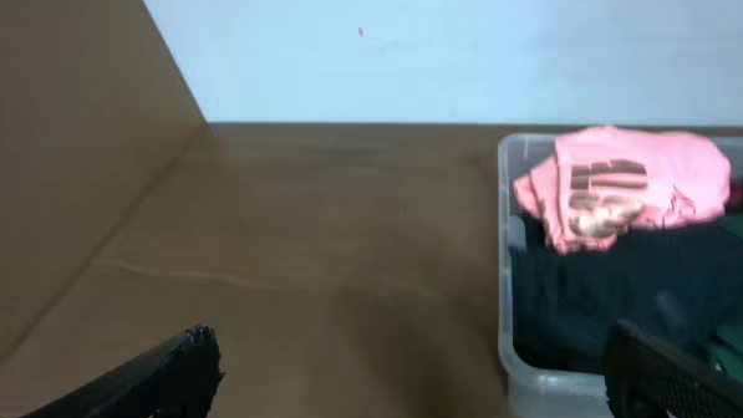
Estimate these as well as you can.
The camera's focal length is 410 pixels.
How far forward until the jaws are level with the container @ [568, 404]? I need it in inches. About 6.2 inches along the axis.
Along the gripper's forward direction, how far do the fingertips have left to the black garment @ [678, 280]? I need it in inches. Roughly 6.8 inches ahead of the tips.
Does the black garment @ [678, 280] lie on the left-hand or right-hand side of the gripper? Hmm, right.
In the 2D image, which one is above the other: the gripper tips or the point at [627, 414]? In the 2D image, the gripper tips are above the point at [627, 414].
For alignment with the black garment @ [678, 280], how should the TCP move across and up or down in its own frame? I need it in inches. It's 8.2 inches to the right and 4.4 inches down in the gripper's frame.
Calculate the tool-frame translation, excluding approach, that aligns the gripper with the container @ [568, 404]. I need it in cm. The in-plane displacement from the gripper axis to the container @ [568, 404] amounts to 14.1 centimeters to the right and 22.9 centimeters down.
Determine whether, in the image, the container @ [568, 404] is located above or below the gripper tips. The container @ [568, 404] appears below the gripper tips in the image.
